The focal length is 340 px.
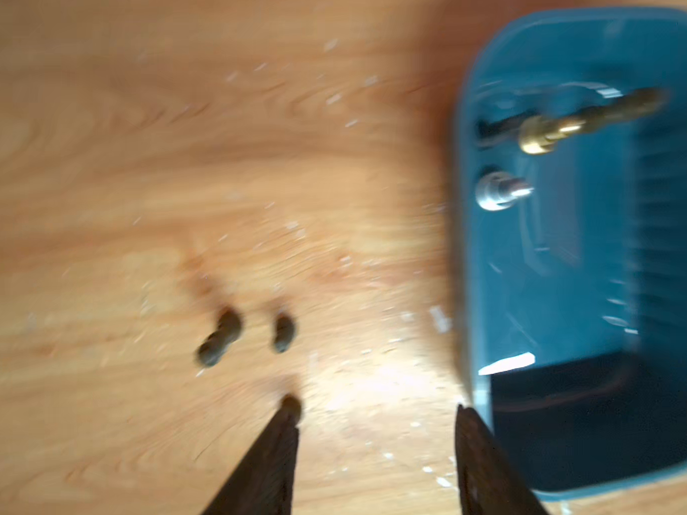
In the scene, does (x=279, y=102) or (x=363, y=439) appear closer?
(x=279, y=102)

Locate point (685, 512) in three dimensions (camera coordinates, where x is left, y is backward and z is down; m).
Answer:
(-0.286, -0.271, 0.200)

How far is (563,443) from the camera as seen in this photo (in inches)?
8.57

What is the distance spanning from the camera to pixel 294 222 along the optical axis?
0.226 metres

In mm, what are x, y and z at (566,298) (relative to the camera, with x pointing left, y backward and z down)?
(-166, -238, 28)

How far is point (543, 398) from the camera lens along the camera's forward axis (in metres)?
0.246

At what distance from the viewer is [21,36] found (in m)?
0.206

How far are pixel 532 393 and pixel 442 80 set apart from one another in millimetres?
221

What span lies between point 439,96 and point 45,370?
30.3cm

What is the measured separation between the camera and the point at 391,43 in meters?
0.211

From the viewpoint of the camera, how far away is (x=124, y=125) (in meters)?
0.215

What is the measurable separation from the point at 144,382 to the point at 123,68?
0.611 ft

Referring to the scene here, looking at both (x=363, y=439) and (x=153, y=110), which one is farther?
(x=363, y=439)

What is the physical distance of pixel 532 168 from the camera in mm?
223

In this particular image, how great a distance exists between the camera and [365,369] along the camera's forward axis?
242mm

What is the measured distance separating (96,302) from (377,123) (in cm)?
21.0

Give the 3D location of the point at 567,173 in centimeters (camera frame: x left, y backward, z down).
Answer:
(-16.1, -22.5, -5.7)

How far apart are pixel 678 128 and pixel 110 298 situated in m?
0.377

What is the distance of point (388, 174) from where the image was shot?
223 mm

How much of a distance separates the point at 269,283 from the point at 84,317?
11.6 centimetres
